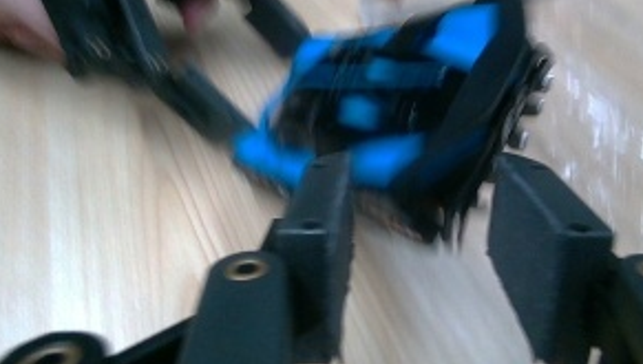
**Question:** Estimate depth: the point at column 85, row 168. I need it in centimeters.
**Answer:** 22.9cm

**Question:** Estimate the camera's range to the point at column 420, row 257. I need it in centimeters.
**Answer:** 19.7cm

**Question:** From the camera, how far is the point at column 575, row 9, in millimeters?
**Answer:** 339mm

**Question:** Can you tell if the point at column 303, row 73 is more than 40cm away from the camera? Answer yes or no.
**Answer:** No

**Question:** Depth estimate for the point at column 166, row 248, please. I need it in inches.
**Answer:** 7.9in

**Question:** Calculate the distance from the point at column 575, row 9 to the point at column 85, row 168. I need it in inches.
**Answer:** 13.4in

